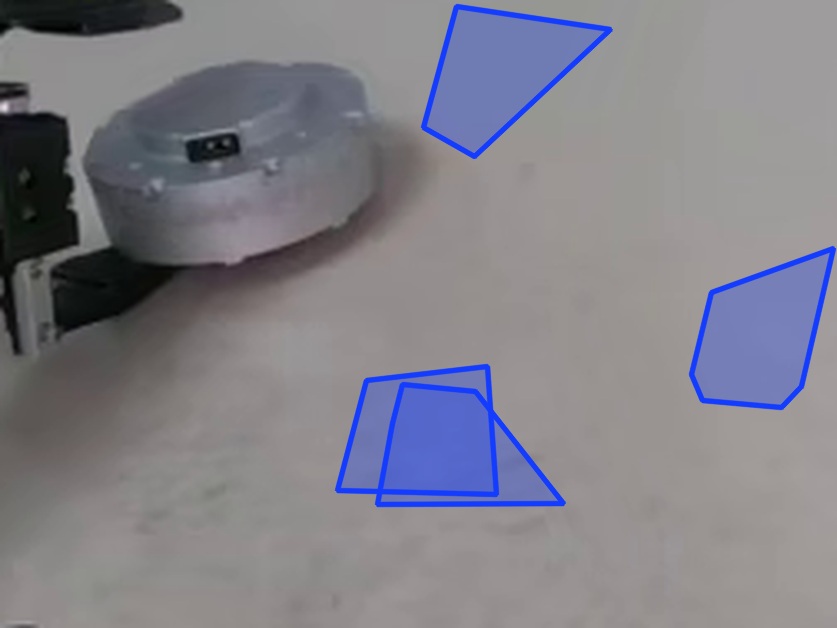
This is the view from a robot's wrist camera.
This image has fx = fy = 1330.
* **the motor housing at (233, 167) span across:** 8.4 cm
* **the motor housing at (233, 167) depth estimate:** 37.4 cm
